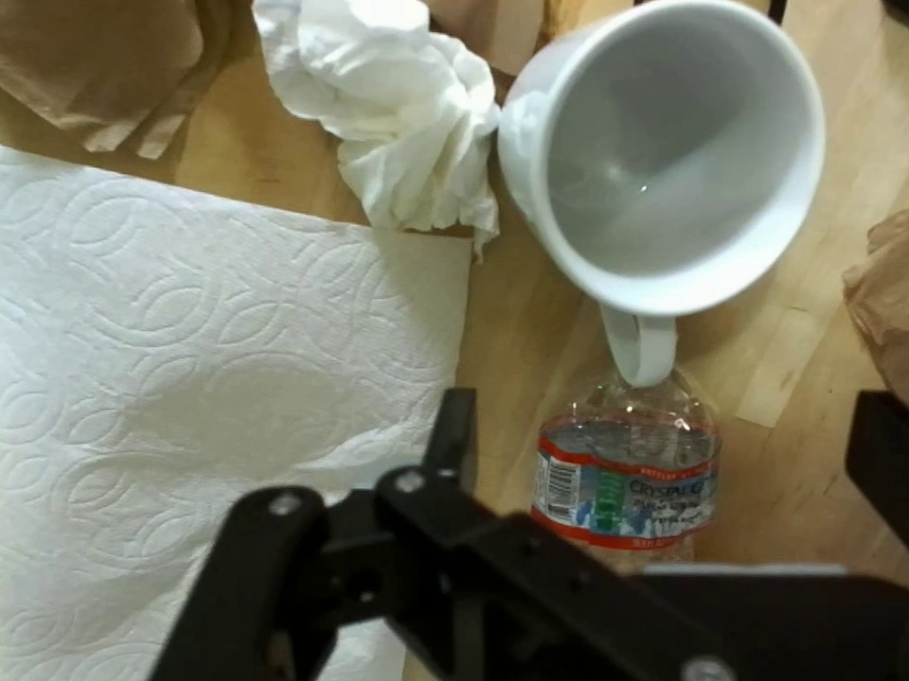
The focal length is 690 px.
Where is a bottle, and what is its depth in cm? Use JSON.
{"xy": [628, 445], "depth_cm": 27.3}
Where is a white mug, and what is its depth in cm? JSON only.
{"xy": [662, 121], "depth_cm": 25.4}
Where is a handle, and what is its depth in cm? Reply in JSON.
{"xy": [641, 337], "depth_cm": 22.1}
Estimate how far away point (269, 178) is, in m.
0.255
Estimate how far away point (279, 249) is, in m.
0.243
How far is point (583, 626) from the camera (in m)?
0.077
